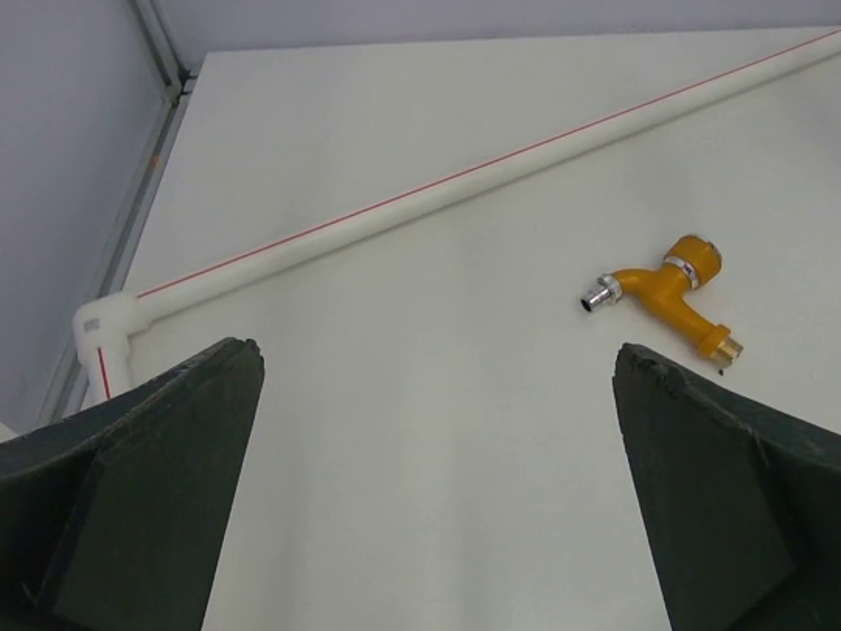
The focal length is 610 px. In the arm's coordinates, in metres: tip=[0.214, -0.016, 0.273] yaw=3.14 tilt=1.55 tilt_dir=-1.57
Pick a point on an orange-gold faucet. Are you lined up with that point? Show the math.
Orange-gold faucet: at (690, 263)
Where the gripper would land if it went straight down: (454, 592)
Offset right in the picture ≈ 0.180 m
Offset up in the picture ≈ 0.214 m
Picture right, in the arm's axes = (cos(yaw), sin(yaw)) = (cos(3.14), sin(3.14)) = (-1.000, 0.002)
Picture up, in the arm's axes = (-sin(yaw), cos(yaw)) = (-0.002, -1.000)
Move = offset right × picture right + offset up × picture up = 0.180 × (-1.000, 0.002) + 0.214 × (-0.002, -1.000) = (-0.180, -0.214) m
New position = tip + move = (0.214, -0.016) + (-0.180, -0.214) = (0.034, -0.230) m
Length of the move = √((-0.180)² + (-0.214)²) = 0.280 m
Lined up (within 0.02 m)? 0.280 ≥ 0.02, so no
